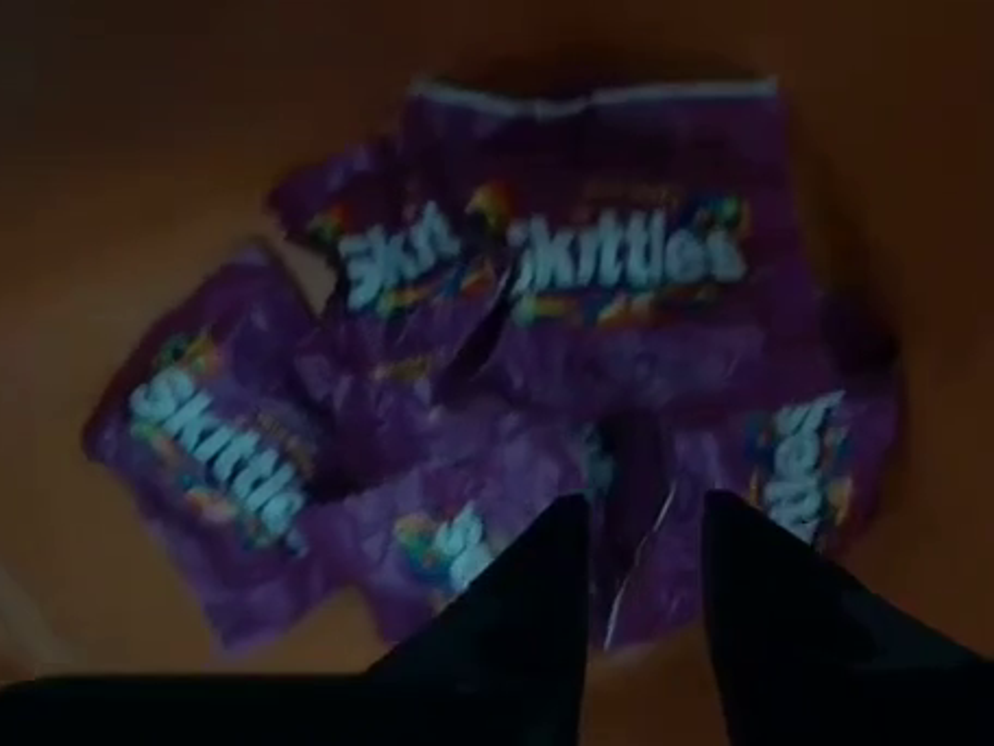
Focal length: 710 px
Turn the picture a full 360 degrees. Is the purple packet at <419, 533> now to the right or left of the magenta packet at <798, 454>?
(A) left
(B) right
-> A
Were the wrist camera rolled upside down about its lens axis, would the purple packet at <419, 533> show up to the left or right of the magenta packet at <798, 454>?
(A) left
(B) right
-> B
